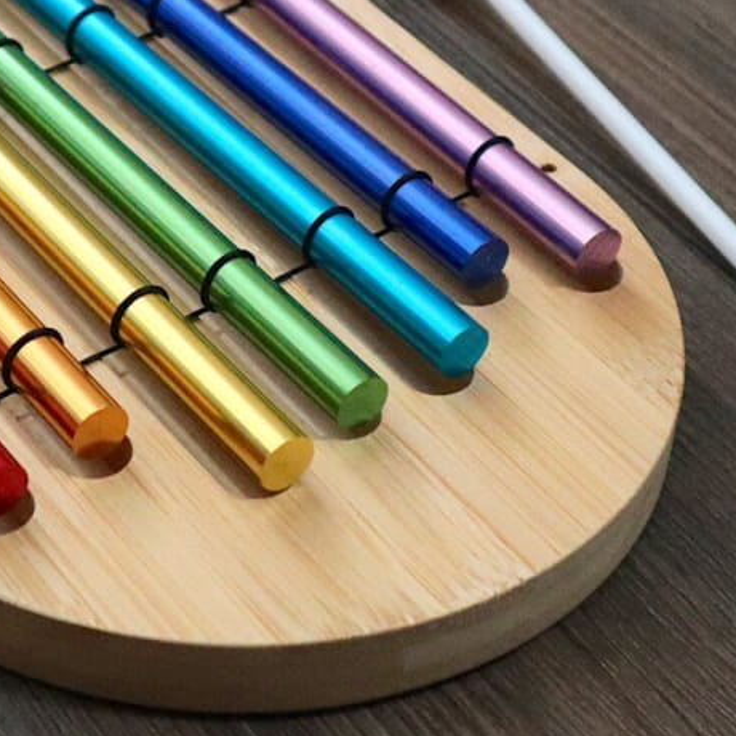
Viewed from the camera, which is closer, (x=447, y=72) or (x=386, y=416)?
(x=386, y=416)

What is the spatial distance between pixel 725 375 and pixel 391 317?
0.12 meters

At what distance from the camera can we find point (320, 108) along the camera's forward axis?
2.01ft

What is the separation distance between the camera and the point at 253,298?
545 millimetres

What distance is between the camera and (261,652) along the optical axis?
482mm

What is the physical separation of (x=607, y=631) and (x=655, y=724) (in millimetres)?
31

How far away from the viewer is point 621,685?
0.52m

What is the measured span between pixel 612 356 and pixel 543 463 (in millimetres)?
50

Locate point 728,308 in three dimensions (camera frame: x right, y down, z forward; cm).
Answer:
(12, -2, 63)

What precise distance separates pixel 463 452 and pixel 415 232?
85 millimetres

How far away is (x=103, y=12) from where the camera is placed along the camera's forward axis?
0.64 meters

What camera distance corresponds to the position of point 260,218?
23.4 inches

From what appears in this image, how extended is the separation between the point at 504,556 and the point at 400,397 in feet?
0.20

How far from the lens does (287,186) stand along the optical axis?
0.58 m

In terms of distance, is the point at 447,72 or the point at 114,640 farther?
the point at 447,72

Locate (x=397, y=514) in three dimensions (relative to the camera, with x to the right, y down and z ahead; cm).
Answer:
(1, 4, 51)

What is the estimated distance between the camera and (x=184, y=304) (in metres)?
0.56

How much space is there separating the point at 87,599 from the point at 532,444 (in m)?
0.13

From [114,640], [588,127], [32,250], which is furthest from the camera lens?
[588,127]

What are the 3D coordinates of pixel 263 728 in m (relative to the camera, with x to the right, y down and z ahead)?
(-0.03, 0.09, 0.50)

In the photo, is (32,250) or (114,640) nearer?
(114,640)

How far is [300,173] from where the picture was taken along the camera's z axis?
60cm

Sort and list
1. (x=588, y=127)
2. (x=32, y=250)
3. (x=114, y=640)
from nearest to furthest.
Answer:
(x=114, y=640) < (x=32, y=250) < (x=588, y=127)
